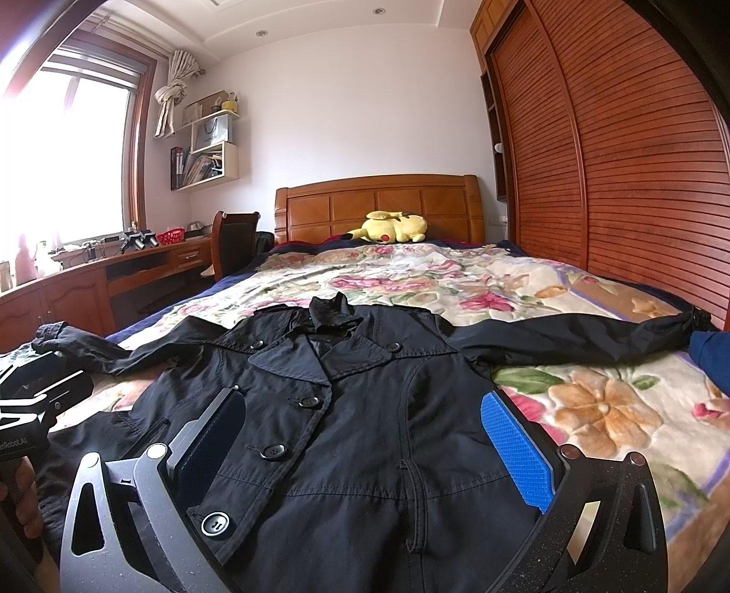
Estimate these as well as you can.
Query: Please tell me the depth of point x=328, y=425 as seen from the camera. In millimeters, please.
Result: 167 millimeters.
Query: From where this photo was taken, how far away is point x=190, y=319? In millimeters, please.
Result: 311 millimeters.
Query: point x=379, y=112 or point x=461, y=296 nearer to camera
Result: Point x=461, y=296.
